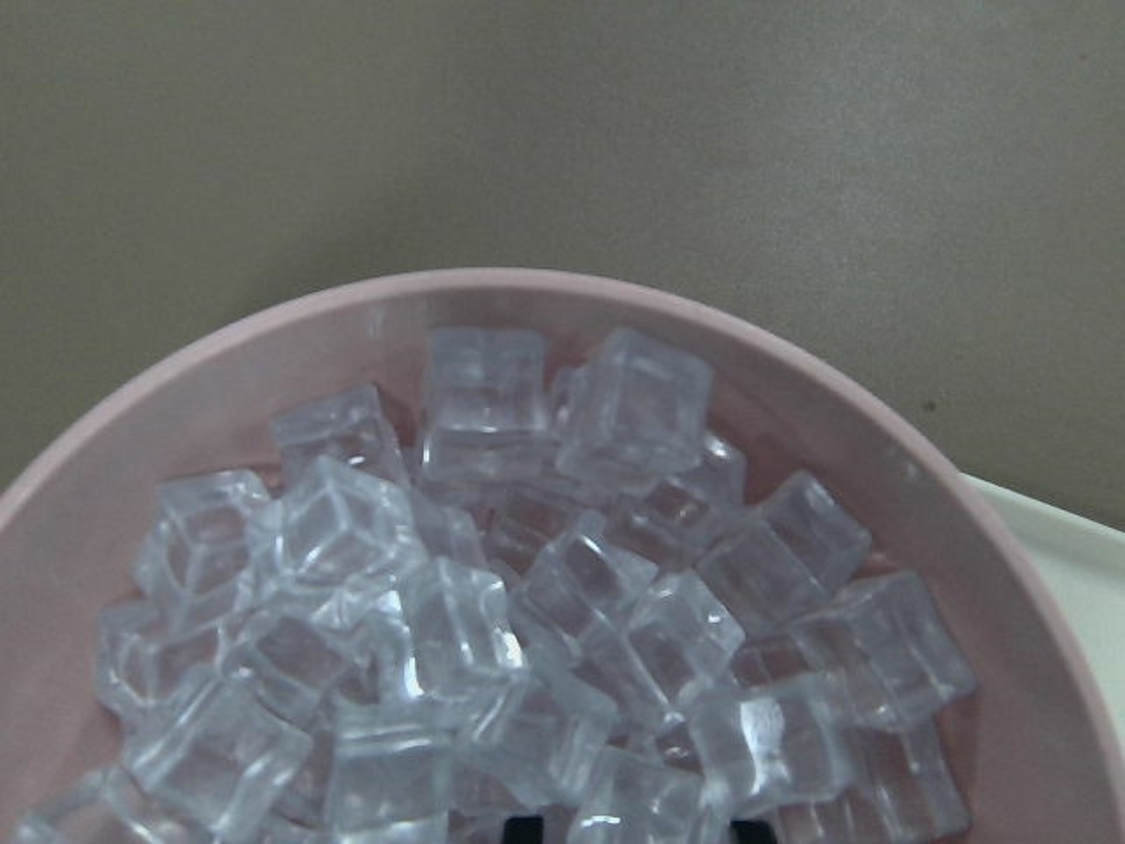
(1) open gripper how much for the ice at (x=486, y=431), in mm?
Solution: 23 mm
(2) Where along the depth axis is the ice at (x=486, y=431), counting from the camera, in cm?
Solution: 15.9 cm
